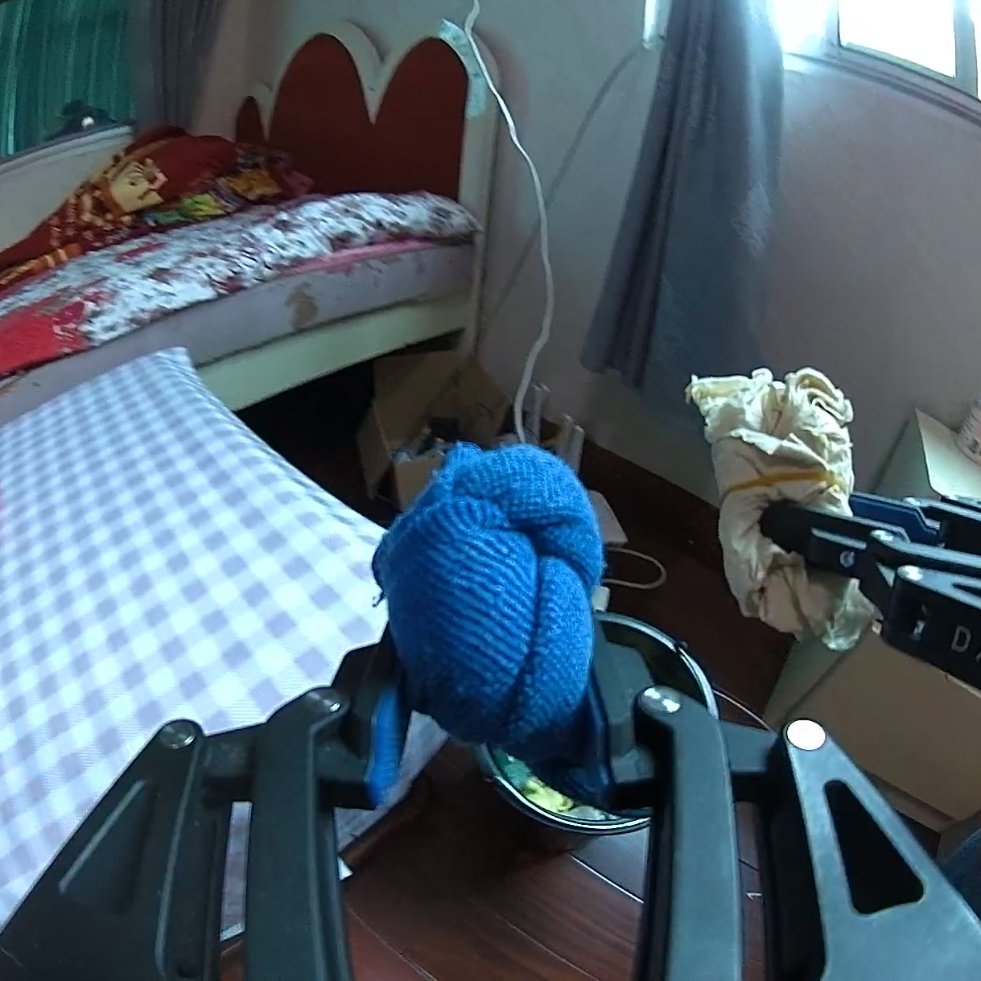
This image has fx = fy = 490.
Q1. is the dark round trash bin at [669, 659] left or right of the knotted blue cloth at [493, 579] in this picture?
A1. right

Q2. With the dark round trash bin at [669, 659] as the destination, does the knotted blue cloth at [493, 579] travel closer to the camera or farther from the camera?
A2. farther

Q3. Is the gripper opening of 7 centimetres too narrow to fit around the knotted blue cloth at [493, 579]? Yes or no?
A3. no

